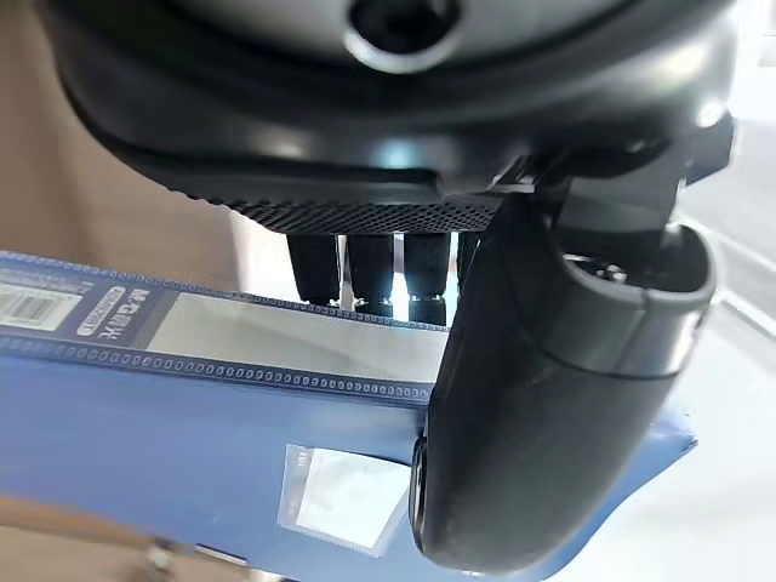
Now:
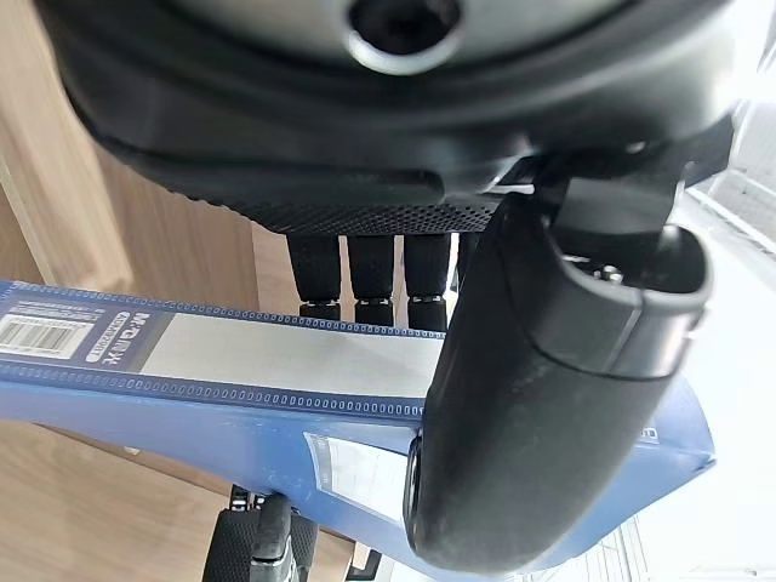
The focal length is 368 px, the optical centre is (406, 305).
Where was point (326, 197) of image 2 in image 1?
on the gripper
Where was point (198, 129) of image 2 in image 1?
on the gripper
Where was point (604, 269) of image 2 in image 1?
on the gripper
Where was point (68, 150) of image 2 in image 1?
out of view
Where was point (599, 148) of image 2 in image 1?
on the gripper
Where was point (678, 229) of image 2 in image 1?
on the gripper
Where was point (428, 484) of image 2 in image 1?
on the gripper
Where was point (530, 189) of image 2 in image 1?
on the gripper
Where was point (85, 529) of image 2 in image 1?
out of view
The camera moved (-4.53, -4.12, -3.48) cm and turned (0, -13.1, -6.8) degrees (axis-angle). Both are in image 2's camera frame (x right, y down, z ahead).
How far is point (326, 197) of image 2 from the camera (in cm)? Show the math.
Same point in image 1: it moves with the camera, so can't triangulate
Depth by eye ≈ 6.1 cm
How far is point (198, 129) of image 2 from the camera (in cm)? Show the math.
Same point in image 1: it moves with the camera, so can't triangulate
Depth by eye ≈ 5.0 cm
